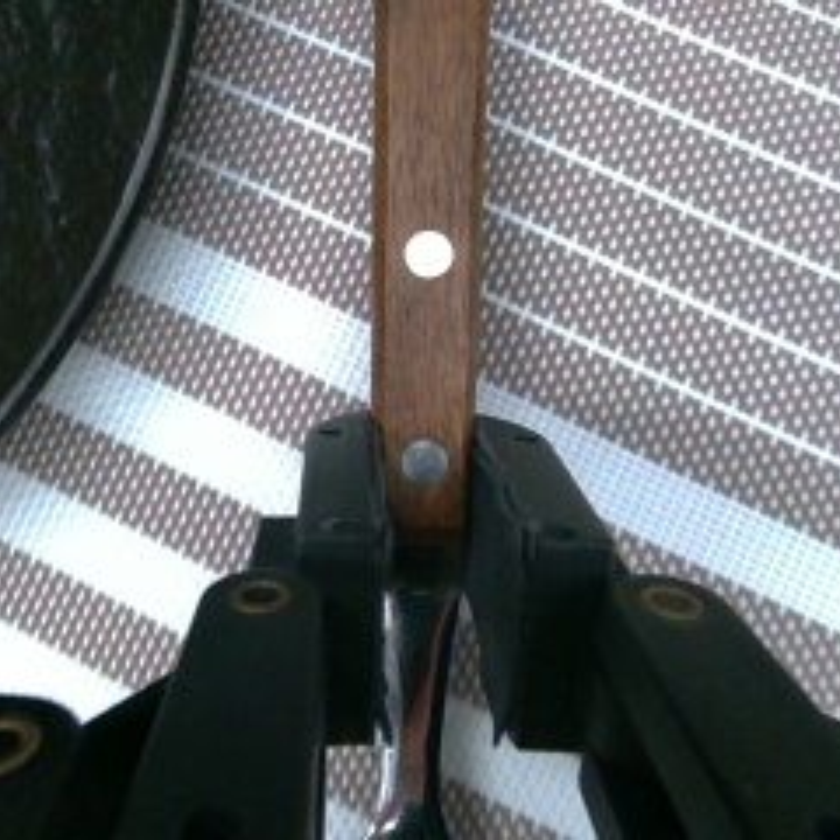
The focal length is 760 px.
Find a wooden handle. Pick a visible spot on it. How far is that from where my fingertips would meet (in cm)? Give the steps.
Where the fingertips would meet: at (405, 464), depth ≈ 11.2 cm
Wooden handle: at (432, 159), depth ≈ 8.3 cm
Ahead = object depth − fingertip depth = 8.3 − 11.2 = -2.9 cm
Right of the fingertips ≈ 0.1 cm
Down from the fingertips ≈ -3.5 cm
Straight-line distance = √(ahead² + right² + down²) = √((-2.9)² + 0.1² + (-3.5)²) = 4.5 cm
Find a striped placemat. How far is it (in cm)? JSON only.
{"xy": [785, 197], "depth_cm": 11.8}
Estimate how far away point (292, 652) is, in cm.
6.0
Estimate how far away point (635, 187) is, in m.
0.119
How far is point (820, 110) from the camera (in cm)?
11.8
